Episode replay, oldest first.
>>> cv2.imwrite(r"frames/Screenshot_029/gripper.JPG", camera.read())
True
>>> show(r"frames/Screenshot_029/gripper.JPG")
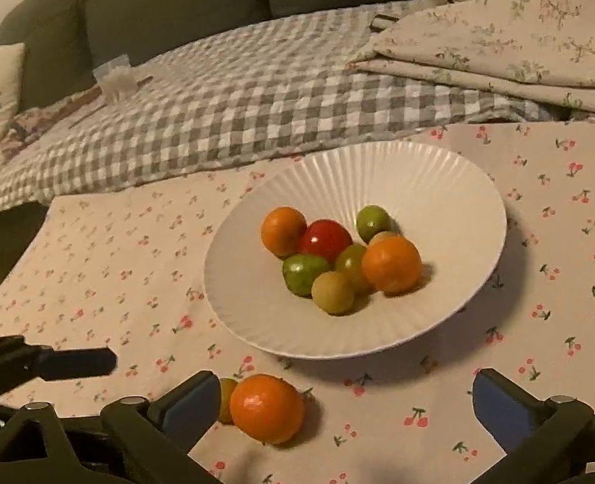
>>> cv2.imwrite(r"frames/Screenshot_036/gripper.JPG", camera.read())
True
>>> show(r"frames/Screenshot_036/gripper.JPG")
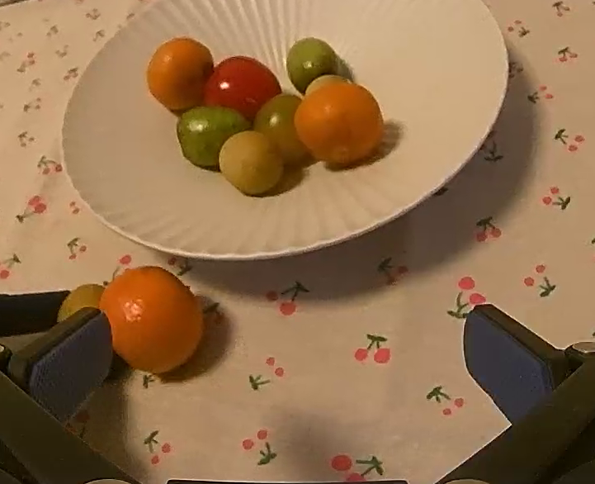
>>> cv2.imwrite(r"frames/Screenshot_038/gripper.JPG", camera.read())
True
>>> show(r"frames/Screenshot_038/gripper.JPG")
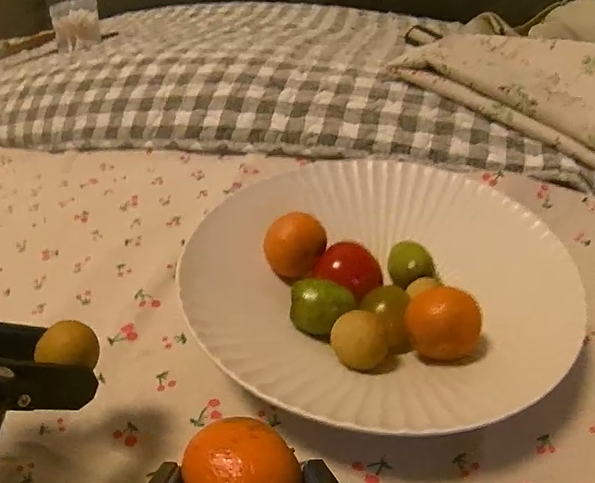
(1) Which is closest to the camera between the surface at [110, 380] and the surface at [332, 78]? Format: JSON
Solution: {"value": "surface at [110, 380]"}
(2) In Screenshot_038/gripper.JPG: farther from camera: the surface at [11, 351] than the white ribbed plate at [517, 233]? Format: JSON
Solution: {"value": false}
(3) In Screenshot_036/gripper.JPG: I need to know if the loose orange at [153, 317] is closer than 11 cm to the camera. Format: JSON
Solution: {"value": false}
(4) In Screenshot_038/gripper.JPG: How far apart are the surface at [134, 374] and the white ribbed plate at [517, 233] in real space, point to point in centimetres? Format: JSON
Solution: {"value_cm": 23.3}
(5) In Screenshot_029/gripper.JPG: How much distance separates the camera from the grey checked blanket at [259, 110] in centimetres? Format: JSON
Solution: {"value_cm": 49.8}
